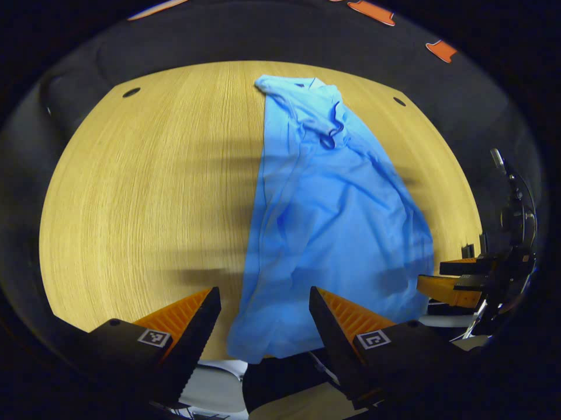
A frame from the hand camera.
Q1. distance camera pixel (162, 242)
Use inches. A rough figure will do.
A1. 8in

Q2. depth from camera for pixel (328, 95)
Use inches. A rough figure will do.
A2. 14in

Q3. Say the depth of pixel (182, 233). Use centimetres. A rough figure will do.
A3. 21cm

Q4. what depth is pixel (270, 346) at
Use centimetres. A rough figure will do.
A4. 16cm

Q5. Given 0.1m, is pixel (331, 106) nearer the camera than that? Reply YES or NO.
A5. NO

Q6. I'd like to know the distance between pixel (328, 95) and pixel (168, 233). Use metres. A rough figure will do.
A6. 0.45m

